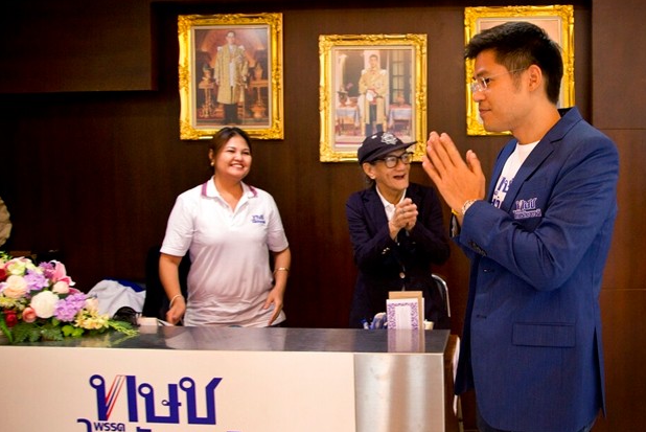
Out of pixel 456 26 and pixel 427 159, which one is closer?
pixel 427 159

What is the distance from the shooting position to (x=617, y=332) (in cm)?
434

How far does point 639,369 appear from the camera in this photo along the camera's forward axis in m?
4.35

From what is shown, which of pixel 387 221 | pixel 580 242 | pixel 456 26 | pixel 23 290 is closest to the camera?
pixel 580 242

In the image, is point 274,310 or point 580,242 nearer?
point 580,242

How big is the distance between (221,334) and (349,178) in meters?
2.17

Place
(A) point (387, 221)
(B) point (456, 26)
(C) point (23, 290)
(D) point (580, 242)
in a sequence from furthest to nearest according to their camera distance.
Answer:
1. (B) point (456, 26)
2. (A) point (387, 221)
3. (C) point (23, 290)
4. (D) point (580, 242)

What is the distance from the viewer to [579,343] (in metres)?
1.98

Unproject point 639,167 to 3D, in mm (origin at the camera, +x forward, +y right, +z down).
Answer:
(4298, 1720, -262)

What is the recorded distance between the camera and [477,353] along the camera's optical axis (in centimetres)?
212

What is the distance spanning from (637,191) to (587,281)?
8.28 feet

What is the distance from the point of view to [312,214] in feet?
14.9

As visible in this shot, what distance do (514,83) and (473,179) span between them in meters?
0.28

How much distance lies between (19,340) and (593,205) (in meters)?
1.68

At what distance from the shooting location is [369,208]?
3612 millimetres

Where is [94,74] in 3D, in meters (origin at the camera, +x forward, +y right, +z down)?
(4.44, -1.28, -0.79)

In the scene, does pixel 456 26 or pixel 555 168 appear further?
pixel 456 26

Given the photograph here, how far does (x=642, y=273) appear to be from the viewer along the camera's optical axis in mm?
4328

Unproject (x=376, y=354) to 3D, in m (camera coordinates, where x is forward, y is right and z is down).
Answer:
(2.11, 0.14, 0.37)

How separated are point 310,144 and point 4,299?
2383 mm

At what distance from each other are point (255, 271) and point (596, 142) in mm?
2142

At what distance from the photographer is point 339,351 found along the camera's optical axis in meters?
2.14

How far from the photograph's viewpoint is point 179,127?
456 cm
